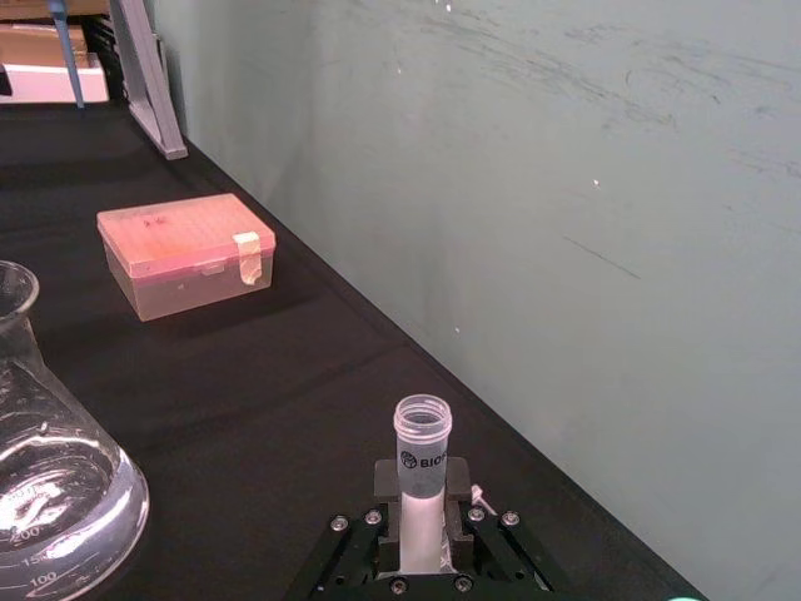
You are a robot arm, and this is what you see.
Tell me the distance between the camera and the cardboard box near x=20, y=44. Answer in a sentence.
The cardboard box near x=20, y=44 sits about 1.303 m away.

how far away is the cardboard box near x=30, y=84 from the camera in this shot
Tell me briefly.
Estimated at 1.320 m.

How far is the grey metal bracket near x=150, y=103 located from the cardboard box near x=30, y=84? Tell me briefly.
Just about 1.096 m.

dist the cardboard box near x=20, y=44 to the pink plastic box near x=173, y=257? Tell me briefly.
About 1.422 m.

